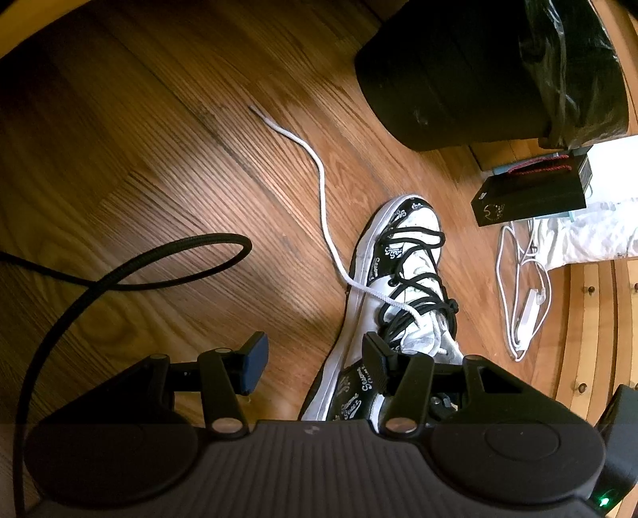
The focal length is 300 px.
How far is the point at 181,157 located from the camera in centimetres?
19.9

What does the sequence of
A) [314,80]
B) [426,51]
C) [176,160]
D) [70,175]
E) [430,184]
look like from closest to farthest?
[70,175] → [176,160] → [426,51] → [314,80] → [430,184]

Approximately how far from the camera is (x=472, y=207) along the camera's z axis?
0.479 metres

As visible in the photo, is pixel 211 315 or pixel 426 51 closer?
pixel 211 315

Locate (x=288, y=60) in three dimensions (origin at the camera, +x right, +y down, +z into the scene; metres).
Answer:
(-0.028, -0.224, 0.264)

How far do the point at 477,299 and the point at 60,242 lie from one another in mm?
554

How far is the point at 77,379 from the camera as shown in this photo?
0.143 meters

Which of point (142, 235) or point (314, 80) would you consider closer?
point (142, 235)

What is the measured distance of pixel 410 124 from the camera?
31.8cm

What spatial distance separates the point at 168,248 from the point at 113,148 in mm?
87

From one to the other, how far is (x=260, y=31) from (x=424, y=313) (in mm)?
324

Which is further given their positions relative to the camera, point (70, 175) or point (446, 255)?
point (446, 255)

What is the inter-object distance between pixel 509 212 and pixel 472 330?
21.2 centimetres

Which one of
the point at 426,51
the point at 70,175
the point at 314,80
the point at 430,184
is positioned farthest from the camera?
the point at 430,184

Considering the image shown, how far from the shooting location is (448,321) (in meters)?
0.233

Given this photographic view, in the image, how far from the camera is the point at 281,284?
243 millimetres

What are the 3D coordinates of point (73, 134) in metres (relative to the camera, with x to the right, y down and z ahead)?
(-0.174, -0.098, 0.147)

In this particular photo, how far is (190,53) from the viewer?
7.88 inches

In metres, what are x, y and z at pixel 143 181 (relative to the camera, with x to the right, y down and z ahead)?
(-0.122, -0.063, 0.181)

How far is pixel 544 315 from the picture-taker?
0.688m

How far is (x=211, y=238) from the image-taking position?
0.692 ft

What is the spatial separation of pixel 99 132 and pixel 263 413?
254mm

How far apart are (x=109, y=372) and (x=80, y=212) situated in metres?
0.109
